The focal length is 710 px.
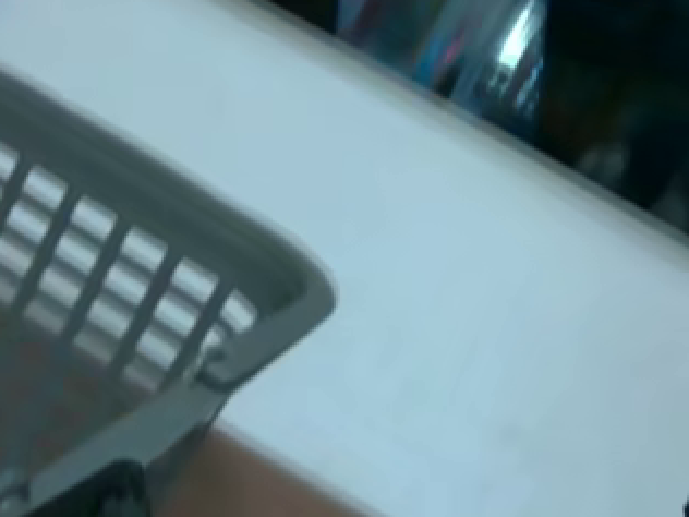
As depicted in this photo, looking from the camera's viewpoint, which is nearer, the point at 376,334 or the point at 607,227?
the point at 607,227

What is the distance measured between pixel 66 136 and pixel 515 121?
15.05 inches

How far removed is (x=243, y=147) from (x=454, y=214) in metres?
0.207

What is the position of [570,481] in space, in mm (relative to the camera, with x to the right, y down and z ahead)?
(214, 210, 652)

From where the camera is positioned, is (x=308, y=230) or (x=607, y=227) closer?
(x=607, y=227)

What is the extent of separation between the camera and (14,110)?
0.428 metres

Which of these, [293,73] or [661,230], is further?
[293,73]

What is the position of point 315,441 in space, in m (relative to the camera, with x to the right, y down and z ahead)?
(-0.027, 0.179, 0.705)

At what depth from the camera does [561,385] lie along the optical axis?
64.1cm

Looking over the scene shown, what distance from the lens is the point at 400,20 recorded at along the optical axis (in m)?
0.642

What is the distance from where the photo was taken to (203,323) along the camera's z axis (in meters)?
0.409

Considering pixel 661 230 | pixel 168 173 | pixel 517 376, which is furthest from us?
pixel 517 376

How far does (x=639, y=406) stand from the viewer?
0.627 meters

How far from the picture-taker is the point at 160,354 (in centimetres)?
41.8

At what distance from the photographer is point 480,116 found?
0.639m

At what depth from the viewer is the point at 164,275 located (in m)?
0.417

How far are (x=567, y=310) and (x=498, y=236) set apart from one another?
0.093 meters

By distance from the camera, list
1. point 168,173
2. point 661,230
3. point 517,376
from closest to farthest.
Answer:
1. point 168,173
2. point 661,230
3. point 517,376

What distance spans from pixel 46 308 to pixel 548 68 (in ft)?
1.478

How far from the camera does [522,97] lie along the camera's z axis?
63.0 cm

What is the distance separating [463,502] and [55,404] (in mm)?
401

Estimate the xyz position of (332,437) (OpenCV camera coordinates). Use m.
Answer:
(-0.010, 0.174, 0.700)

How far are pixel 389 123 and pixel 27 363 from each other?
35.4 centimetres
